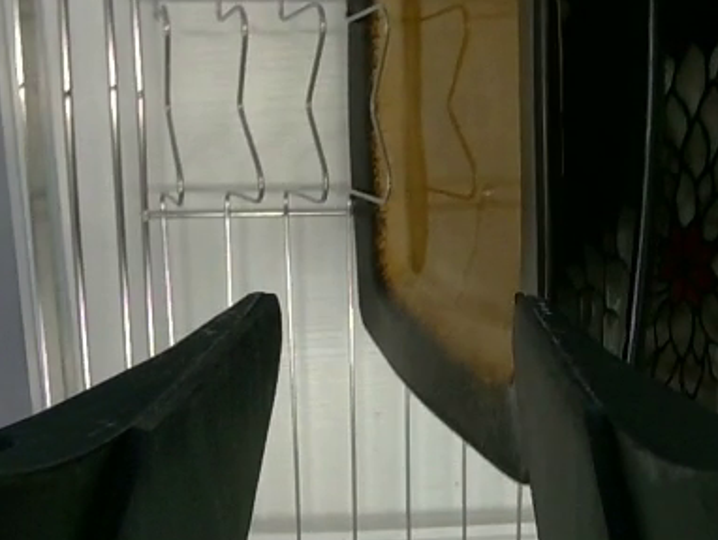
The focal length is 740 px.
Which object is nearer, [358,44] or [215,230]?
[358,44]

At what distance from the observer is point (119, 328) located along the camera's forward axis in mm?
402

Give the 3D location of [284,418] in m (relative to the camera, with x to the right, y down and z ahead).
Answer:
(-0.040, 0.081, 0.412)

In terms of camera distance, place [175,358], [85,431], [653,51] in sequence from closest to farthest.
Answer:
[85,431], [175,358], [653,51]

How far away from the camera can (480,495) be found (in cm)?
42.1

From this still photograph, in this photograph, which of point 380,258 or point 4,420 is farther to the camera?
point 4,420

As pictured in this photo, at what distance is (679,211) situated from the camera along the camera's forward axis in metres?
0.233

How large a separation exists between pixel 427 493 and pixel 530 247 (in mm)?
279

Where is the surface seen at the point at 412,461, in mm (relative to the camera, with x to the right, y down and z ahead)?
(31, 107, 417)

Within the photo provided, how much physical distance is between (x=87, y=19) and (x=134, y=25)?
2.3 cm

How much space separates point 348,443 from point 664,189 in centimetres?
24.0

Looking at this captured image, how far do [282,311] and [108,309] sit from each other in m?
0.091

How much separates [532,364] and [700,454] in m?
0.050

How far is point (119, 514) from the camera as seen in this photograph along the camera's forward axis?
75 mm

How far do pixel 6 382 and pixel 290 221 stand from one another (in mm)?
171

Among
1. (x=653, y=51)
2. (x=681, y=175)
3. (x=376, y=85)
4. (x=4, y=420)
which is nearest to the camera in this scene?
(x=653, y=51)

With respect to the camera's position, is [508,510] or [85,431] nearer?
[85,431]

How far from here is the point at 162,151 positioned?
38.1 centimetres

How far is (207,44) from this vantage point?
369 millimetres

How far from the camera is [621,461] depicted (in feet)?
0.221

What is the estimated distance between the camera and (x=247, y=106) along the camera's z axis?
0.376 meters

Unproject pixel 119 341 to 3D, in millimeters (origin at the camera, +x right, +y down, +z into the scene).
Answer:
(-126, 37, 404)

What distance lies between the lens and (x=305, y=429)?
16.33 inches
